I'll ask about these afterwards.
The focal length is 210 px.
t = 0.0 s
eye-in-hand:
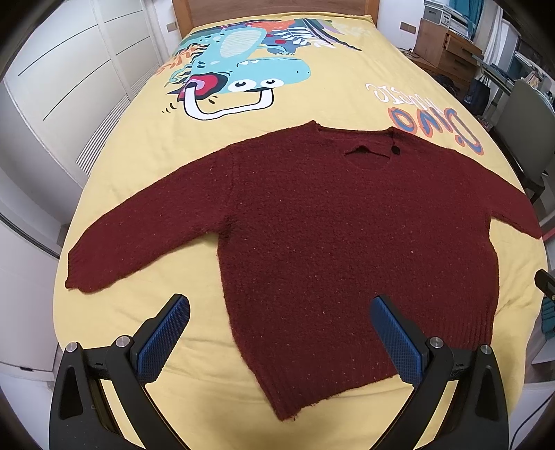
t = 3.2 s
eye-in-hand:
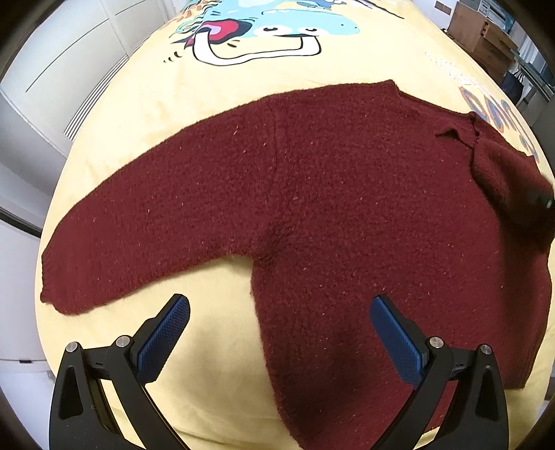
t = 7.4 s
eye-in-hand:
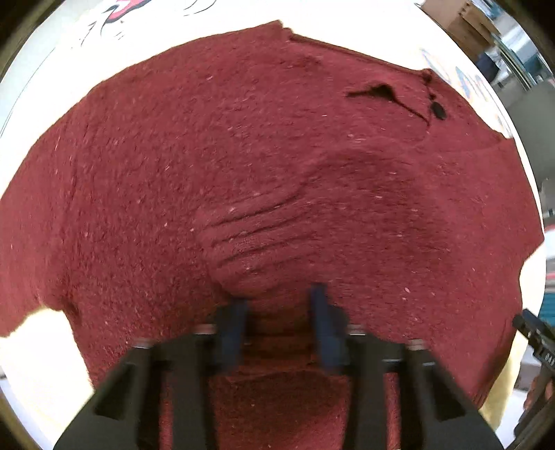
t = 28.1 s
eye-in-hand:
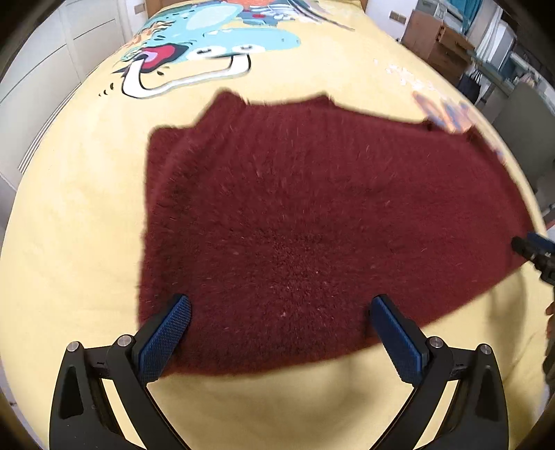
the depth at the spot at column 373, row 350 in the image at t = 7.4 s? 6.1 cm
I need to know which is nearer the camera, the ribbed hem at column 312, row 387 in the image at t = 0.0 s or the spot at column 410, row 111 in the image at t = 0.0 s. The ribbed hem at column 312, row 387 in the image at t = 0.0 s
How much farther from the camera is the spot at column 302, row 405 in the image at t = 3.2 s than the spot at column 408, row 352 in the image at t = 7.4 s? 8.0 cm
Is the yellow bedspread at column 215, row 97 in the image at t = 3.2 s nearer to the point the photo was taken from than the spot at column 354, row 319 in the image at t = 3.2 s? No
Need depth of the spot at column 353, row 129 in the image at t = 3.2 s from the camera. 20.1 cm
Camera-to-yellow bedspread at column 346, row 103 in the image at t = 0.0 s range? 44.0 cm
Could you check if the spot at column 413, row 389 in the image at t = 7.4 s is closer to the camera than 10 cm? Yes
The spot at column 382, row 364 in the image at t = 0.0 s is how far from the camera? 21.9 cm
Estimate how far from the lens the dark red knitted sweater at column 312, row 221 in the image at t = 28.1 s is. 13.7 cm
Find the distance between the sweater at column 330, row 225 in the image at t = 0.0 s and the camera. 30.0 cm
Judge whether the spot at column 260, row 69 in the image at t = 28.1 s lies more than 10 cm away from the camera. Yes
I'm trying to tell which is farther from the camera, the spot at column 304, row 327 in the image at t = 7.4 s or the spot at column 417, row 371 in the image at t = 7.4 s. The spot at column 304, row 327 in the image at t = 7.4 s
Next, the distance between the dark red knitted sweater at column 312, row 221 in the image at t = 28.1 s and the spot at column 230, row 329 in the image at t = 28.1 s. 8.4 cm
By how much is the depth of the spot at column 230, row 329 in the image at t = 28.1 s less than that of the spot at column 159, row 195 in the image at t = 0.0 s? 23.2 cm
